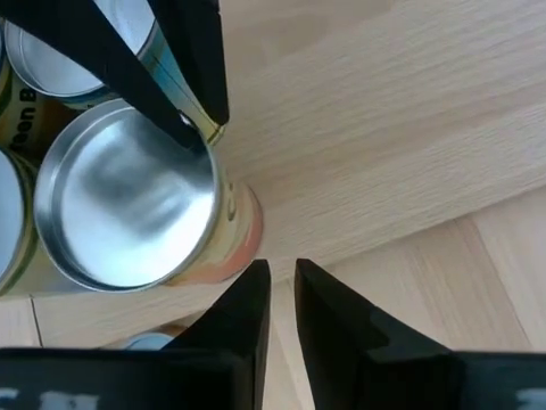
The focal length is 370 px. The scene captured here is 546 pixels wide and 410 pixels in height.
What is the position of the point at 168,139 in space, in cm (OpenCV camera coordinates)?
(-3.7, -2.3, 12.7)

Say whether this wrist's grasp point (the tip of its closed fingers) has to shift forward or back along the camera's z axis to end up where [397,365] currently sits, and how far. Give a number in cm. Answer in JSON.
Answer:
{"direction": "back", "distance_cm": 6.1}

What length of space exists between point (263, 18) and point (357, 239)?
5.87 inches

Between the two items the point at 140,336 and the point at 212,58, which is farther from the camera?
the point at 140,336

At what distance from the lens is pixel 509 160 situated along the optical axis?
0.657ft

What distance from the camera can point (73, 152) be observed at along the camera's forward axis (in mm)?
130

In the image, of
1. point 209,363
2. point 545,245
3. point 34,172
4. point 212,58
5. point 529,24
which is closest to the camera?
point 209,363

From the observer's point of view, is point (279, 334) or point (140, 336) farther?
point (279, 334)

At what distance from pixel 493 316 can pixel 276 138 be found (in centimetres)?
16.7

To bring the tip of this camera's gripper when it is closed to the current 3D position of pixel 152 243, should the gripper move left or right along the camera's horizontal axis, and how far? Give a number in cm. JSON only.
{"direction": "left", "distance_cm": 4.3}

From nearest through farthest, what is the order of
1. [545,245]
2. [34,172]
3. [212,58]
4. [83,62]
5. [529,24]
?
[83,62] < [212,58] < [34,172] < [529,24] < [545,245]

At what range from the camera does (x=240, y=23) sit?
0.235 metres

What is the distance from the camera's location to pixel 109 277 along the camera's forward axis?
124mm

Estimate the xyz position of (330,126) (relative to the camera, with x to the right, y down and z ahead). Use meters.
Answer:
(0.033, -0.045, 0.217)

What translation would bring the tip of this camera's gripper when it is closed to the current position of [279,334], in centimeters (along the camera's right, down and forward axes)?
(0.2, 6.5, 13.4)

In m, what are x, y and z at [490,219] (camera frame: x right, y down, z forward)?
(0.134, 0.009, 0.237)

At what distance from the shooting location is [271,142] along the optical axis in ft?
0.722

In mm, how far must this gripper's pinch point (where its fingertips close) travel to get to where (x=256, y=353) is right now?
50

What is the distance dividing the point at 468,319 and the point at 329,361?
0.191m

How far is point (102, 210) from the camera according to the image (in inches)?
5.01

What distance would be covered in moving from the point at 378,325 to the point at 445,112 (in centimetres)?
17.5

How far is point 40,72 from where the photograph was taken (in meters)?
0.141

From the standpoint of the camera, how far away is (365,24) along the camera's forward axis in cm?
22.3

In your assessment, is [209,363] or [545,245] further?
[545,245]

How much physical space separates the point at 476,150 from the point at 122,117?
0.178 metres

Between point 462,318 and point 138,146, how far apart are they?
211 millimetres

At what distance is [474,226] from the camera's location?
23.8cm
